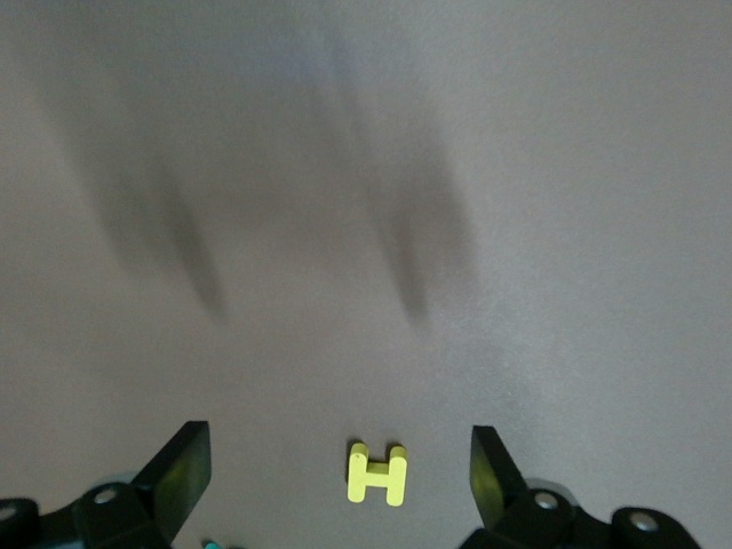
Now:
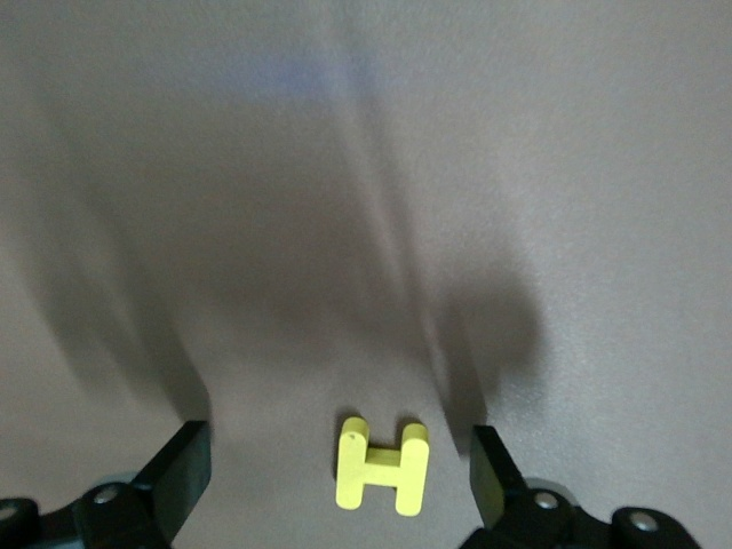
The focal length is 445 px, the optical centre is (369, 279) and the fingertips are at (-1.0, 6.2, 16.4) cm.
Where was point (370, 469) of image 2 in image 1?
[369, 476]
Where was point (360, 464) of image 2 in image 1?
[363, 473]
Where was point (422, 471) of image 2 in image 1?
[403, 477]
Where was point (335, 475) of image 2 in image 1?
[347, 480]
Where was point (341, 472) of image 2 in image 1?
[351, 479]
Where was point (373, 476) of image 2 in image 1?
[371, 480]
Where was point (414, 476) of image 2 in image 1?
[398, 480]
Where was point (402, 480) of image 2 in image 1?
[390, 483]
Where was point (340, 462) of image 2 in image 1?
[350, 472]
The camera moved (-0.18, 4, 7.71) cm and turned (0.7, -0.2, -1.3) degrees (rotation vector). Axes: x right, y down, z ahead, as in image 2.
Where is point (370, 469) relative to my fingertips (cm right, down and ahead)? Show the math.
Match in image 1: (369, 476)
Lens distortion: small
Corrected for the turn = (369, 476) rotated by (-0.7, 0.2, 1.3) degrees = (366, 483)
Disparity in y = 483 - 469 = 14 px
Pixels from centre = 483 - 279 = 204 px
Depth = (focal length * move down - pixels from centre * move ahead) / disparity = (445 * 4 - 204 * 7.71) / 14 = (1780 - 1572.84) / 14 = 207.16 / 14 = 14.8 cm
Right of the camera = (x - centre x) * depth / focal length = (370 - 369) * 14.8 / 445 = 0.0 cm
Down from the camera = (y - centre y) * depth / focal length = (469 - 279) * 14.8 / 445 = 6.3 cm
Offset = (right, down, depth) - fingertips = (0.0, 6.3, 14.8) - (-1.0, 6.2, 16.4) = (1.0, 0.1, -1.6) cm
Between the fingers? yes
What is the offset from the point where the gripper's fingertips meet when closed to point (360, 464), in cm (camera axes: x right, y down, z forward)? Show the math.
Match in image 1: (363, 473)
Lens distortion: small, but the shift is too small to rely on once the turn is undone
Depth by eye: about 14.5 cm
Right of the camera = (x - centre x) * depth / focal length = (360 - 369) * 14.5 / 445 = -0.3 cm
Down from the camera = (y - centre y) * depth / focal length = (464 - 279) * 14.5 / 445 = 6.0 cm
Offset = (right, down, depth) - fingertips = (-0.3, 6.0, 14.5) - (-1.0, 6.2, 16.4) = (0.7, -0.2, -1.9) cm
Between the fingers? yes
